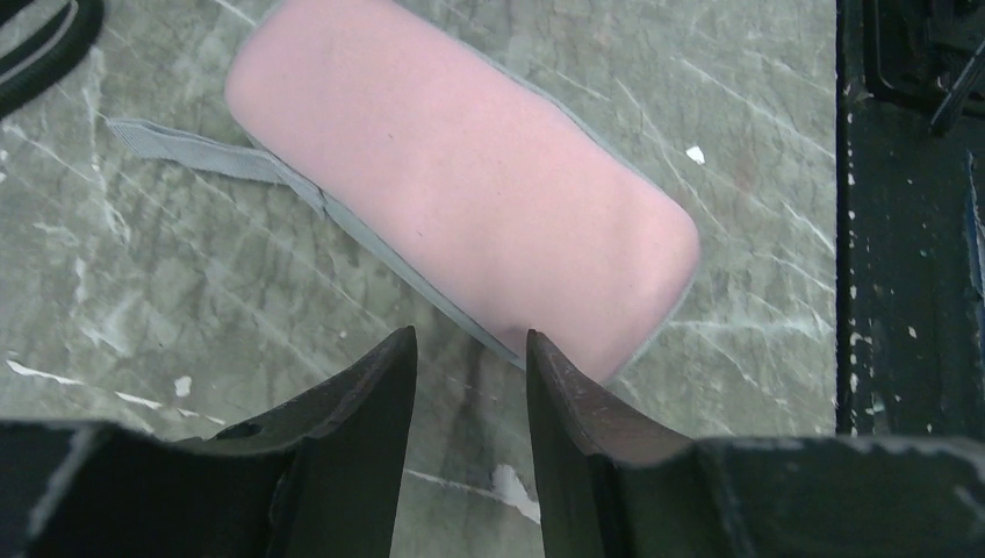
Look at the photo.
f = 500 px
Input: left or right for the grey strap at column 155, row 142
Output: left
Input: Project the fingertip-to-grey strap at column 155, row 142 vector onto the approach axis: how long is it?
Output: 9.6 cm from the fingertips.
